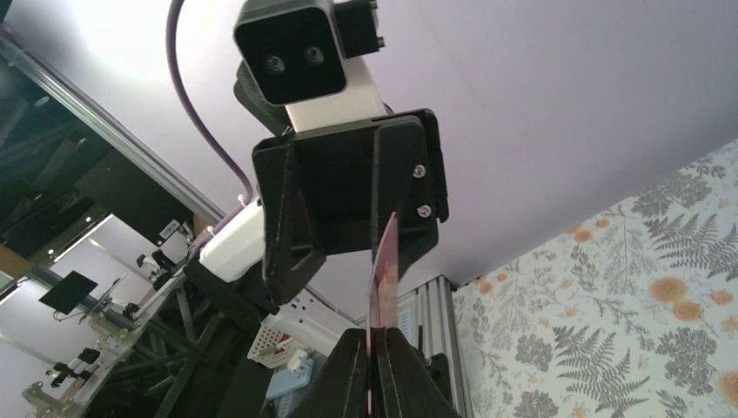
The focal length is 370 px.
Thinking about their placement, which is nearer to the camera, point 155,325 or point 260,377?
point 260,377

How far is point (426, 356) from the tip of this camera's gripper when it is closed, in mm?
686

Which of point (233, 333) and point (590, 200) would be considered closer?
point (590, 200)

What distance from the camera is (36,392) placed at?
2.642m

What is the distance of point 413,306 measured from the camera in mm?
861

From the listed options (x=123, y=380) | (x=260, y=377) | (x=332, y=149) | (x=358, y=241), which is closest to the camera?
(x=332, y=149)

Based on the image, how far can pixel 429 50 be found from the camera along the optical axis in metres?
0.607

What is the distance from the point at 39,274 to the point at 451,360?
12.394ft

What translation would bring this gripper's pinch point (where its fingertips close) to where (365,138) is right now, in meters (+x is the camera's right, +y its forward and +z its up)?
(-0.004, 0.085, 0.069)

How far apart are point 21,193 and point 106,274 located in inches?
42.10

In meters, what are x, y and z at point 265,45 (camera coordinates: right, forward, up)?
(-0.045, 0.159, 0.071)

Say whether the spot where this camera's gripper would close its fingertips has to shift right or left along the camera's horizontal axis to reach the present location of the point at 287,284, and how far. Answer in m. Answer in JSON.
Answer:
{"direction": "left", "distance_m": 0.033}

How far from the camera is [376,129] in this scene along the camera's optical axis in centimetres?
17.5

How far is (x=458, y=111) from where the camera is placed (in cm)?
65.8

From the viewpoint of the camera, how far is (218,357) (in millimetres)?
3106

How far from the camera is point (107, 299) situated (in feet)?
9.846

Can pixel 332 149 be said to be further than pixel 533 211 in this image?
No

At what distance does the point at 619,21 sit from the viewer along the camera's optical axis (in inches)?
22.18

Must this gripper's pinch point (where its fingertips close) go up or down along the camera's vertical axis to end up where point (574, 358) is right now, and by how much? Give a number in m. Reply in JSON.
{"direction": "down", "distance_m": 0.176}

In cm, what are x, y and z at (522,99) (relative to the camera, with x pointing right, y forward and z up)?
(26.1, 63.9, 19.3)

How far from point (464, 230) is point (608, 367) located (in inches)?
14.49

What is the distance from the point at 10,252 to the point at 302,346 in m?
3.476

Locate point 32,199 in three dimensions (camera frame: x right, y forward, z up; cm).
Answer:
(-314.9, 344.5, 11.7)

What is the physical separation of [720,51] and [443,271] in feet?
2.005

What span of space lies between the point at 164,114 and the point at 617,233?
32.98 inches

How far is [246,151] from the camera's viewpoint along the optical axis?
723mm

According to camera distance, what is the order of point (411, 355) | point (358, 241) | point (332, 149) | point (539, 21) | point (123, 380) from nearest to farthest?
1. point (411, 355)
2. point (332, 149)
3. point (358, 241)
4. point (539, 21)
5. point (123, 380)
